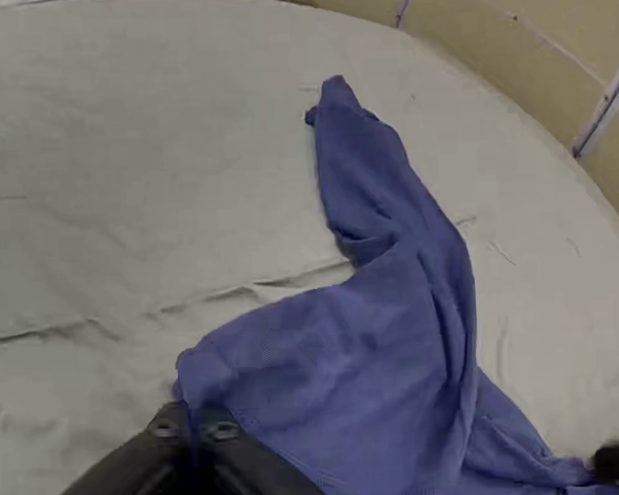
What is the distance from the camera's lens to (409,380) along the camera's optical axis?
7.54 inches

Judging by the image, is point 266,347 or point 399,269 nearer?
point 266,347

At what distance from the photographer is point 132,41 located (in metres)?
0.382

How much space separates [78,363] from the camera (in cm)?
13.9

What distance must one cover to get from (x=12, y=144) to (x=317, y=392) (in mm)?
287

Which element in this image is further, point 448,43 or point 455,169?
point 448,43

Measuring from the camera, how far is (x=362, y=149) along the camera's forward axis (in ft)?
1.025

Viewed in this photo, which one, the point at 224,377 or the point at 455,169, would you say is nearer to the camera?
the point at 224,377

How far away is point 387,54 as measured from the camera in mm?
709

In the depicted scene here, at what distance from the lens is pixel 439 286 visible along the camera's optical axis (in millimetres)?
234

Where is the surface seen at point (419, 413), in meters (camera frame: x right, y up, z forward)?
(0.068, -0.092, 0.186)

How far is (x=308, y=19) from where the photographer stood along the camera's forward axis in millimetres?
717

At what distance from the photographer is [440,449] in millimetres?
177

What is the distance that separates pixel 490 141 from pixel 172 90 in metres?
0.516

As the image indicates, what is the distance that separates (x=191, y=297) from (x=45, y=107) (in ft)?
0.791

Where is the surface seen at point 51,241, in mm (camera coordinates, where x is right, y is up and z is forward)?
(-152, 4, 170)

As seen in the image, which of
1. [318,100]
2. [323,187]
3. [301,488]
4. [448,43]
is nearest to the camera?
[301,488]

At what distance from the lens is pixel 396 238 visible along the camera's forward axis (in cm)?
25.4

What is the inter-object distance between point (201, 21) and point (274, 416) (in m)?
0.605

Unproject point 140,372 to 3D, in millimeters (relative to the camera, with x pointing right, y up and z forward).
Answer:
(-79, -62, 150)

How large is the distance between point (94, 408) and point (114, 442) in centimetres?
1.9

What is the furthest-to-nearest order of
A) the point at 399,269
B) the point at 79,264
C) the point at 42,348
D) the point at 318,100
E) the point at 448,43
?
the point at 448,43, the point at 318,100, the point at 399,269, the point at 79,264, the point at 42,348

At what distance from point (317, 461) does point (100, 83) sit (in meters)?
0.376
